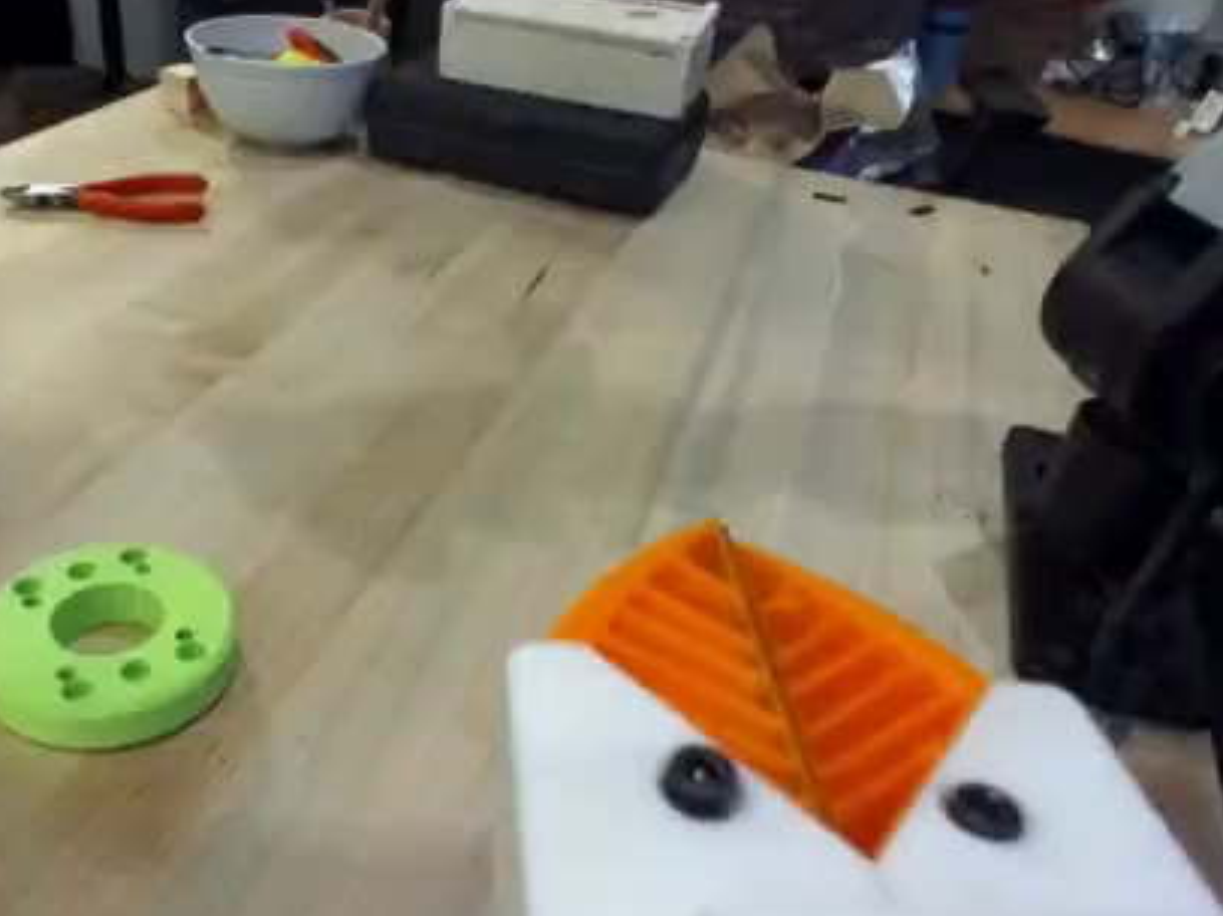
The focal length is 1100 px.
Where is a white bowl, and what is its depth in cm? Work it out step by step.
Position in the image: (287, 103)
Edge pixels: (200, 81), (369, 81)
Span in pixels = 369 - 200 = 169 px
Real span ≈ 12.3 cm
Depth = focal length · real span / span in pixels = 1100 · 12.3 / 169 = 80.1 cm
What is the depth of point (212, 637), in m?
0.38
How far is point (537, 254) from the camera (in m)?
0.72
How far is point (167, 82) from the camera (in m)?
0.92
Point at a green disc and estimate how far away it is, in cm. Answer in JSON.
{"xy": [79, 700], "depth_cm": 35.7}
